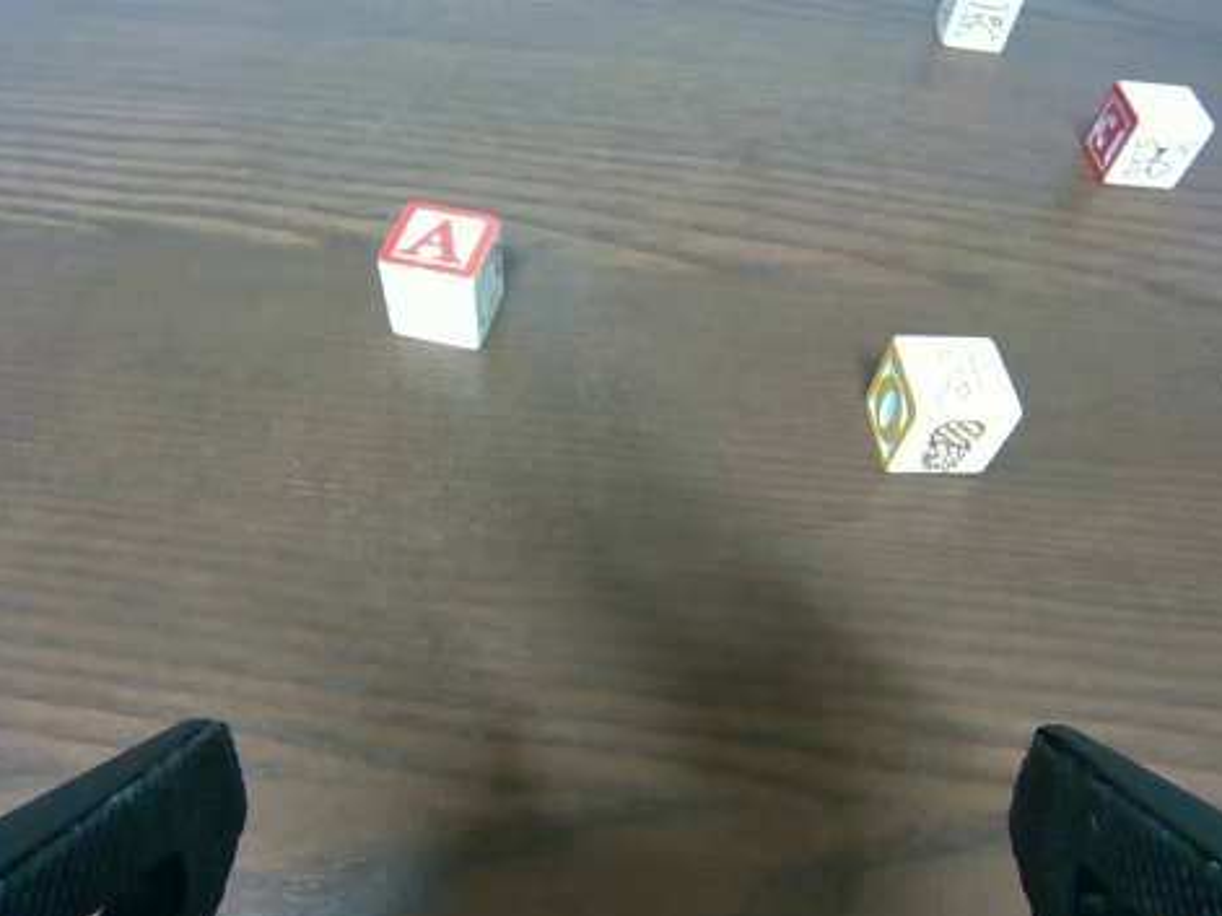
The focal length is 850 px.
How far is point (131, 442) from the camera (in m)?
0.241
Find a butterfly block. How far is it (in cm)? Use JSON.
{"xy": [945, 411], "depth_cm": 23.0}
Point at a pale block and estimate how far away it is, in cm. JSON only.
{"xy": [439, 258], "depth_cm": 25.0}
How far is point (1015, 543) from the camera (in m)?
0.242
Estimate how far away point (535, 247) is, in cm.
30.2
